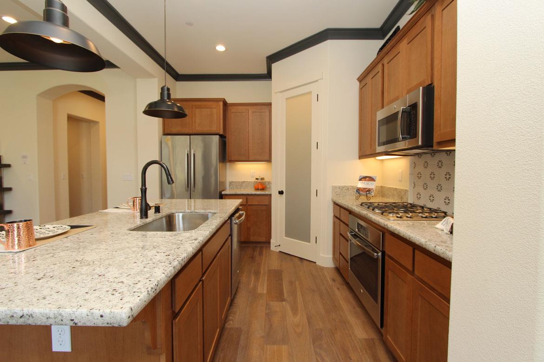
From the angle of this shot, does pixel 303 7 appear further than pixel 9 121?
No

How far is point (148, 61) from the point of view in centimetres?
336

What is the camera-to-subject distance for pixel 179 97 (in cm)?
441

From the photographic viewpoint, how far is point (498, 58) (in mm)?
610

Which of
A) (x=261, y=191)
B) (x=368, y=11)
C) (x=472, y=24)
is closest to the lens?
(x=472, y=24)

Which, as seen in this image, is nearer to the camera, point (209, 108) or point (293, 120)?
point (293, 120)

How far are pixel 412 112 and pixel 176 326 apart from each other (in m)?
1.91

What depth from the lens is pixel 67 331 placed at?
609 millimetres

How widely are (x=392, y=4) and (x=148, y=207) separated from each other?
10.3 feet

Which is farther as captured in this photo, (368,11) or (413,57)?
(368,11)

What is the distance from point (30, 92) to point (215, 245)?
4440 millimetres

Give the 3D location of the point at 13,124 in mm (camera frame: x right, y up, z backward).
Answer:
(-4049, 886, -3547)

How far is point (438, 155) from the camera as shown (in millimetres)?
1891

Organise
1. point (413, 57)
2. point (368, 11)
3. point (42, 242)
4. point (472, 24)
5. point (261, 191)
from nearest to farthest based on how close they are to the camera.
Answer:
point (472, 24), point (42, 242), point (413, 57), point (368, 11), point (261, 191)

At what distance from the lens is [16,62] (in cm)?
350

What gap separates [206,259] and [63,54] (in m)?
1.28

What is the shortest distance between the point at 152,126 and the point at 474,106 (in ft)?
13.0

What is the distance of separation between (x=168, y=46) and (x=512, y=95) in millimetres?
3879

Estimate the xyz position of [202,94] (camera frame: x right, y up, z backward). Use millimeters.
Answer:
(-1360, 1677, -4398)

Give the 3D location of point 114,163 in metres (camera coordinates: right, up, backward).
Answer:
(-2.58, 0.29, -3.71)

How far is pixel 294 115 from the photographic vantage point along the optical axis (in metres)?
3.31

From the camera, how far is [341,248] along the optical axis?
8.59ft

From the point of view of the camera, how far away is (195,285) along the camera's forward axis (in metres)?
1.08
